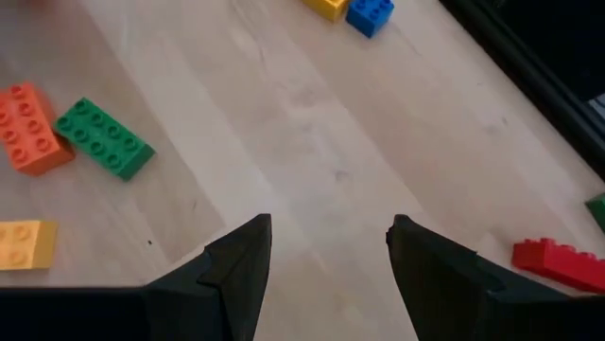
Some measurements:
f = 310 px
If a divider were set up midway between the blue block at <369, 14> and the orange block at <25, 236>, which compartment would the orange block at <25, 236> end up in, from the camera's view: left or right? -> left
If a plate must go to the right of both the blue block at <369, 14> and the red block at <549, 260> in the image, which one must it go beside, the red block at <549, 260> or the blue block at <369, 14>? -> the red block
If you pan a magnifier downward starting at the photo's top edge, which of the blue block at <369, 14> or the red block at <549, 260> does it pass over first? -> the blue block
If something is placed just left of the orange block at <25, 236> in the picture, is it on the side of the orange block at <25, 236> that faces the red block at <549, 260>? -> no
